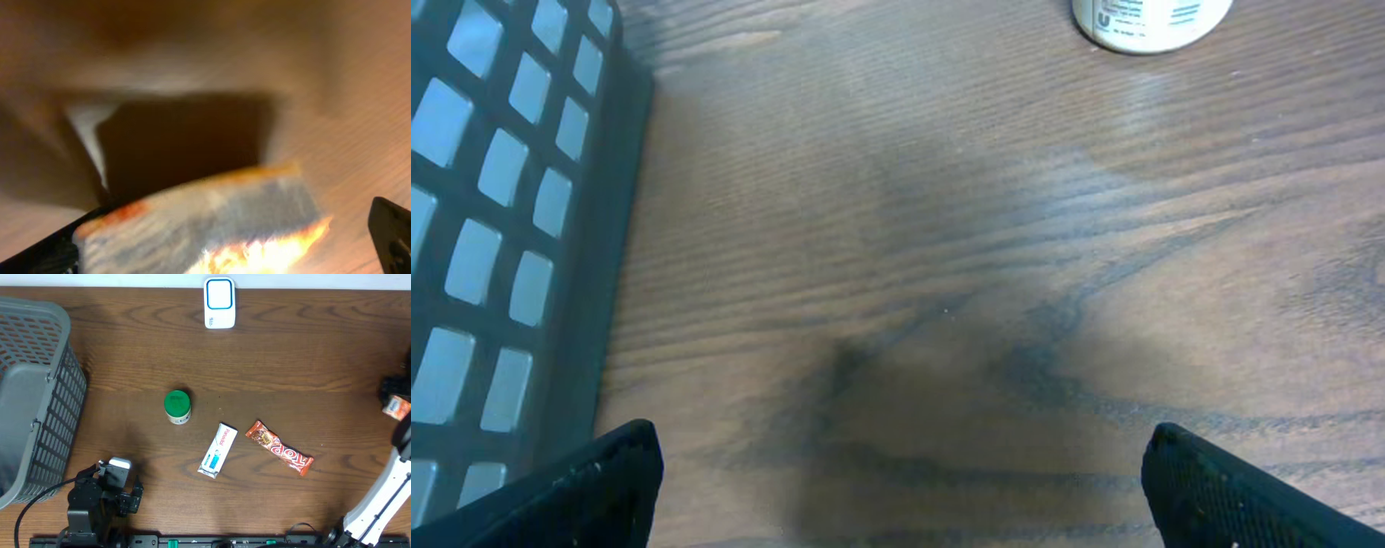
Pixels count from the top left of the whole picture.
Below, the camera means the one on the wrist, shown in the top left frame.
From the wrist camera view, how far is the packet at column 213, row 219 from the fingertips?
0.8 cm.
